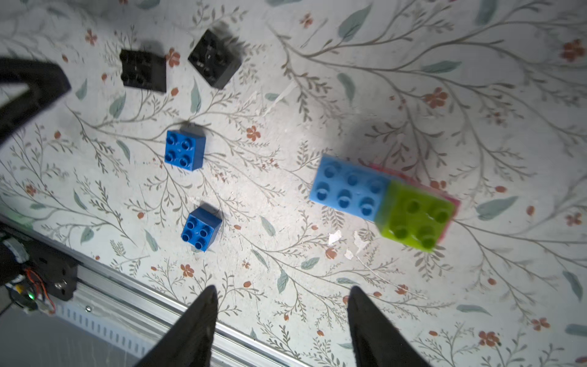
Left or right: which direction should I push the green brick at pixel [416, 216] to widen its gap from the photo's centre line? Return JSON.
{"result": "right"}
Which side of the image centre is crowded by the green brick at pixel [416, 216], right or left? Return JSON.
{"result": "right"}
